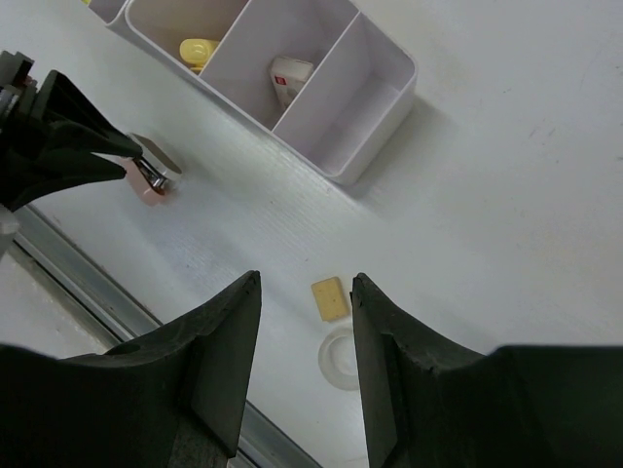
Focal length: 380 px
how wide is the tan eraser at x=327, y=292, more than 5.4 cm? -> nope
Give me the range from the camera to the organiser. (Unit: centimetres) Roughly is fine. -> approx. 32 cm
